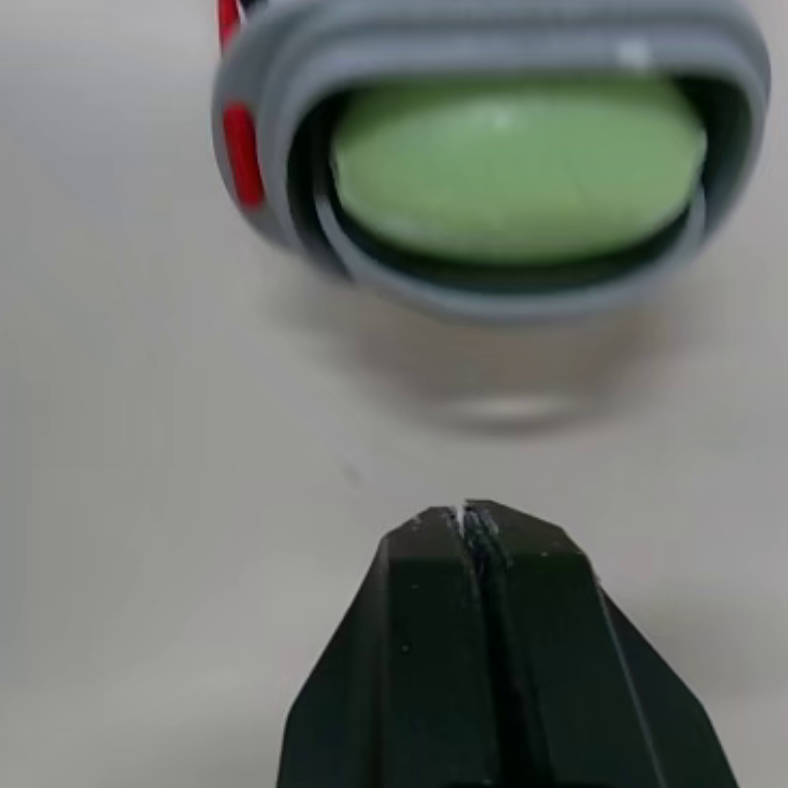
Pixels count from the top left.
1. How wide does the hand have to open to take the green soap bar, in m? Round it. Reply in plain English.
For the green soap bar, the width is 0.02 m.
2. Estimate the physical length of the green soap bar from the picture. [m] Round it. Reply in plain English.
From one end to the other, the green soap bar is roughly 0.04 m.
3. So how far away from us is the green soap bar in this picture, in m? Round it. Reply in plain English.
Measured from the camera, the green soap bar is 0.09 m away.
